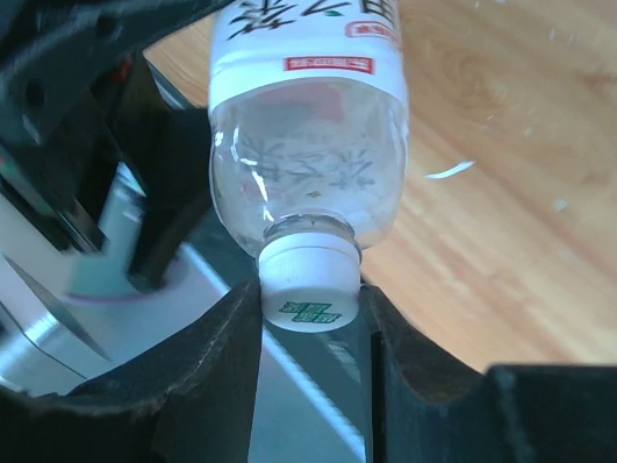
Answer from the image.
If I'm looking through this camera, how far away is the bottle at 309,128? 15.6 cm.
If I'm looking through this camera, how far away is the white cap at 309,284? 14.1 cm.
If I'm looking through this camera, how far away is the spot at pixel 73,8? 16.9 cm.
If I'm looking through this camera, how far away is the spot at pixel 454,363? 8.4 cm.
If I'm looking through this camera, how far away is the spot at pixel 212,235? 49.9 cm.
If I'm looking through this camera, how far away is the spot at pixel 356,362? 41.2 cm.
